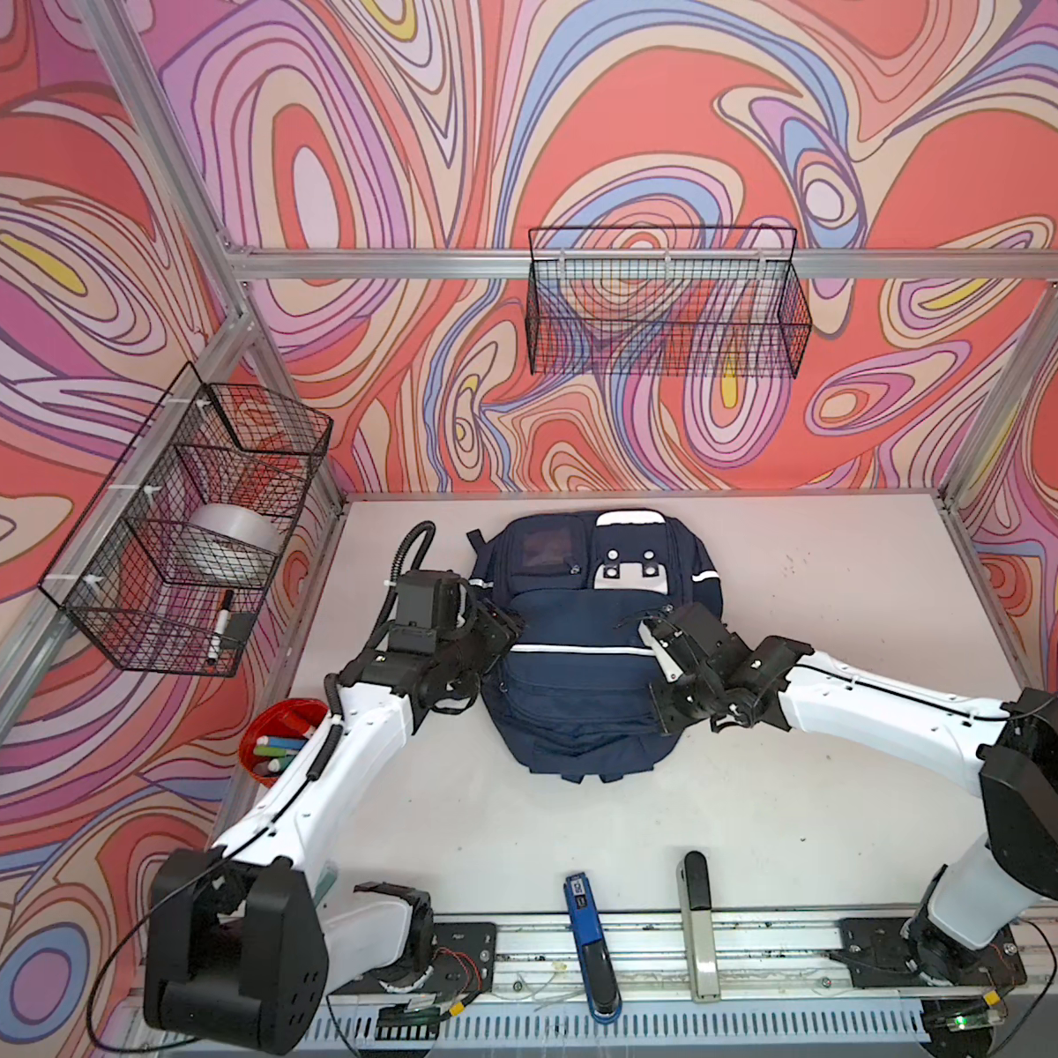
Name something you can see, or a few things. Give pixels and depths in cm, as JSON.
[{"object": "blue stapler", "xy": [585, 925], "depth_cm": 74.0}, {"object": "black beige stapler", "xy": [694, 868], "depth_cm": 76.2}]
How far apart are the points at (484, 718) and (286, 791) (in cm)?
43.9
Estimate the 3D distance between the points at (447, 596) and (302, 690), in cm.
44.9
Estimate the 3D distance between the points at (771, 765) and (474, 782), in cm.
41.0
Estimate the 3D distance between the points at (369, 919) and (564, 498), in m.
0.85
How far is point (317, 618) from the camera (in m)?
1.06
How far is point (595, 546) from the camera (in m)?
1.04
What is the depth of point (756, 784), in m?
0.88
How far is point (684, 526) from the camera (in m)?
1.10
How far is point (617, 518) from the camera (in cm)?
108.8
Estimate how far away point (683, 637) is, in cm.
66.4
